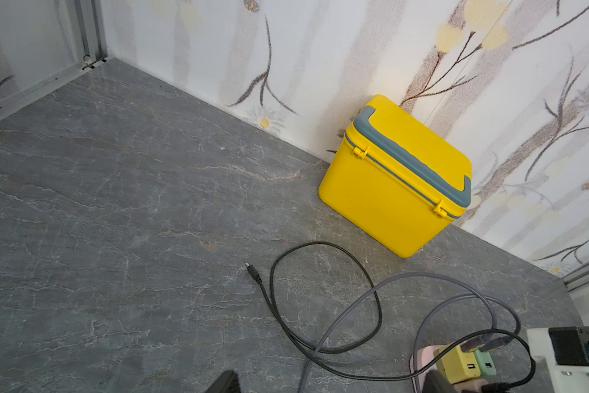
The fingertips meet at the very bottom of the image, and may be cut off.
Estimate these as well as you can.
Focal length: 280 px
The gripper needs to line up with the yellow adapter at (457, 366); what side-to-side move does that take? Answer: Right 16 cm.
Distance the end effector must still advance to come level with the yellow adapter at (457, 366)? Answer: 17 cm.
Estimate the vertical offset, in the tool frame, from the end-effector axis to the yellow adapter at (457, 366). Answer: Down 21 cm.
